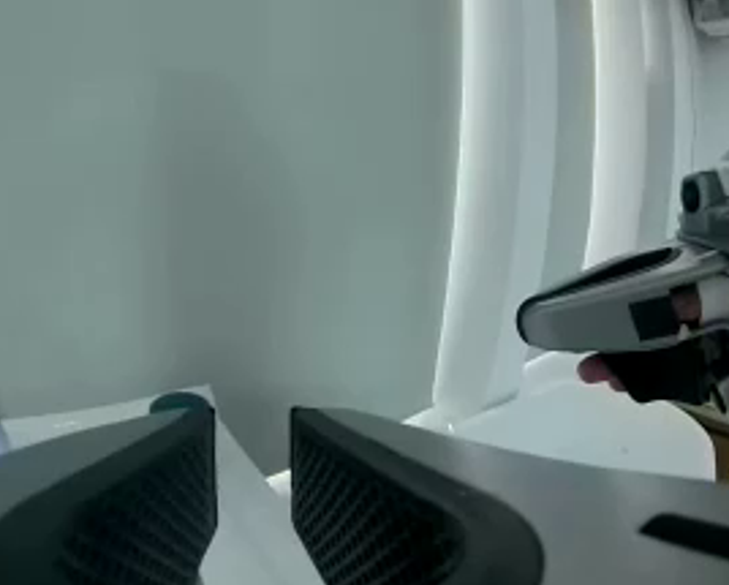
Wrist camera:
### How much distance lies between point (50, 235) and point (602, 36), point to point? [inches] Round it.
~86 inches.

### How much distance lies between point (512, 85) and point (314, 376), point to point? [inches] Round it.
~35 inches.

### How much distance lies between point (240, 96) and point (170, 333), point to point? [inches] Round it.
~18 inches.

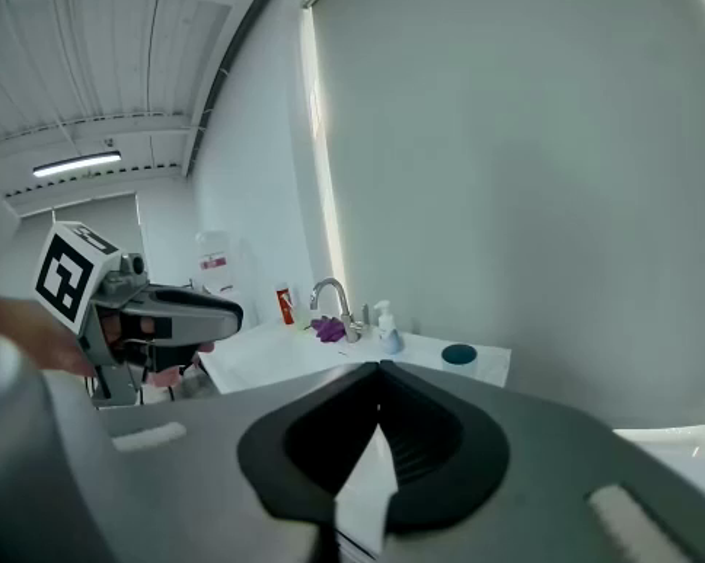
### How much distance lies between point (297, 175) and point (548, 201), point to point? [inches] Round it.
~36 inches.

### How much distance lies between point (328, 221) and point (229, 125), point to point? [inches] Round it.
~54 inches.

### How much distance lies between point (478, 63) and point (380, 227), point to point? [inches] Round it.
~26 inches.

